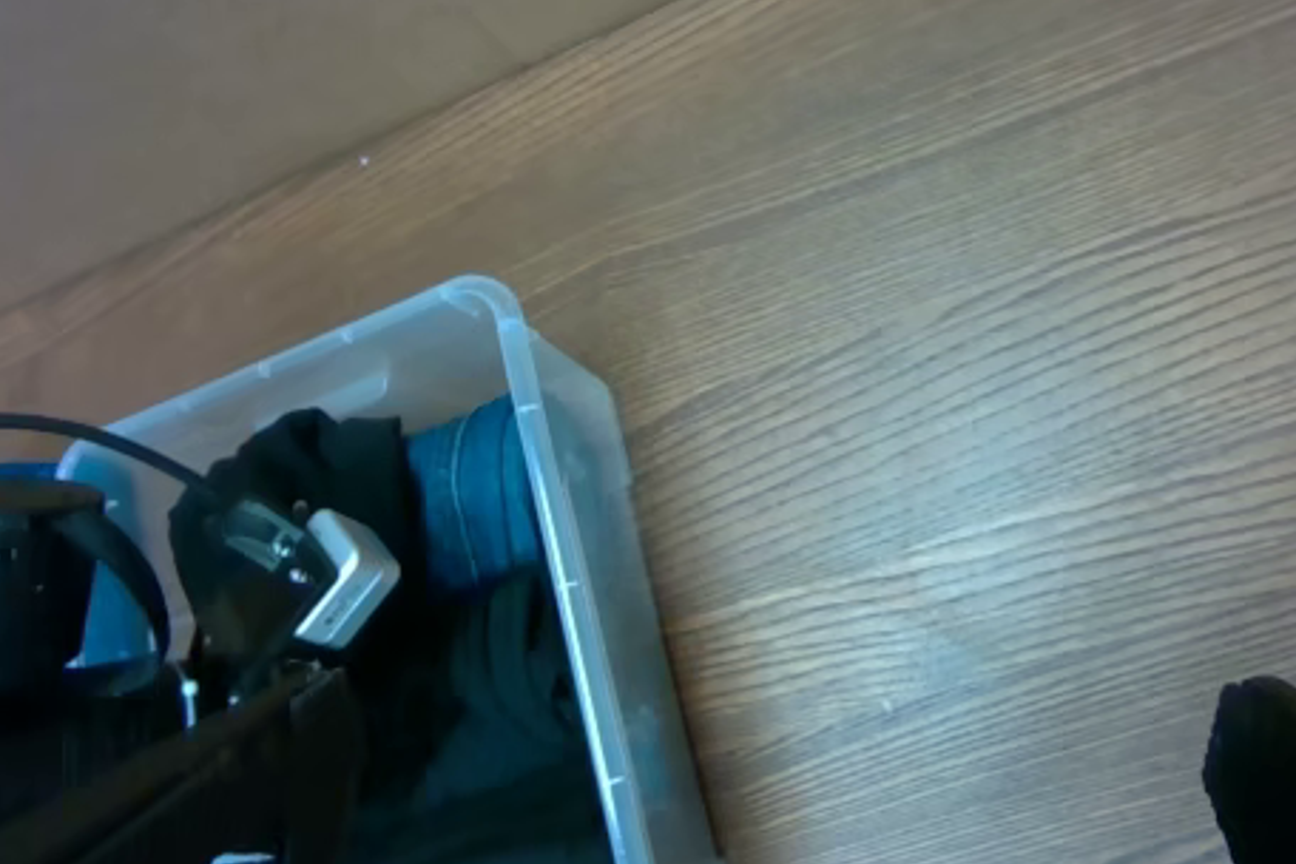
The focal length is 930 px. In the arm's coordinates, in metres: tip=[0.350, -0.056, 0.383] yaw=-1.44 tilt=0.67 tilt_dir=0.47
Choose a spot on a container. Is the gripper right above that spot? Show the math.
Container: pixel (444, 351)
Where the gripper would land: (979, 601)
Offset right in the image: about -0.256 m
Offset up in the image: about 0.122 m
Image right, in the arm's axes = (cos(yaw), sin(yaw)) = (cos(-1.44), sin(-1.44)) = (0.130, -0.991)
Image up, in the arm's axes = (-sin(yaw), cos(yaw)) = (0.991, 0.130)
Move = offset right * image right + offset up * image up = -0.256 * (0.130, -0.991) + 0.122 * (0.991, 0.130) = (0.088, 0.270) m
Target = tip + move = (0.350, -0.056) + (0.088, 0.270) = (0.438, 0.214) m
Length of the move = sqrt(0.088^2 + 0.270^2) = 0.284 m
Lined up (within 0.02 m)? 0.284 >= 0.02, so no
